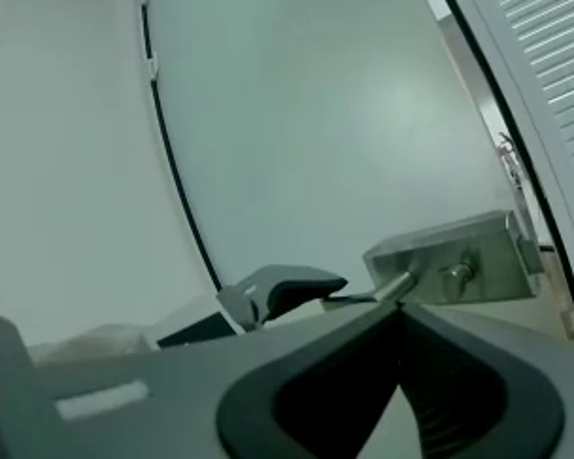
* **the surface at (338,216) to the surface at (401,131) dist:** 0.205 m
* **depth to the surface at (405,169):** 0.431 m
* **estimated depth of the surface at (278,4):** 0.501 m
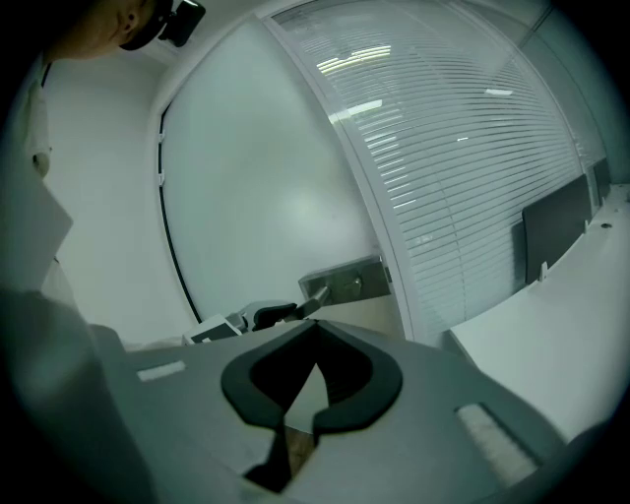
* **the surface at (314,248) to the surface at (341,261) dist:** 0.078 m
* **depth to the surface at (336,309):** 0.404 m
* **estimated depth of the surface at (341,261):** 0.379 m
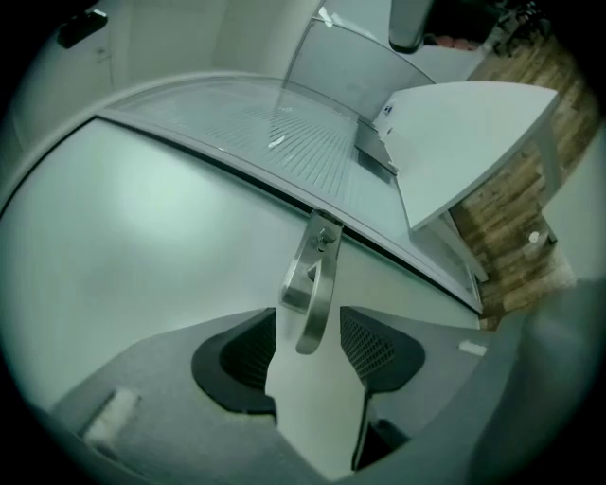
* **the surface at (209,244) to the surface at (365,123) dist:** 1.668 m
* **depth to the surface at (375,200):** 0.427 m
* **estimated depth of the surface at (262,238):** 0.223 m
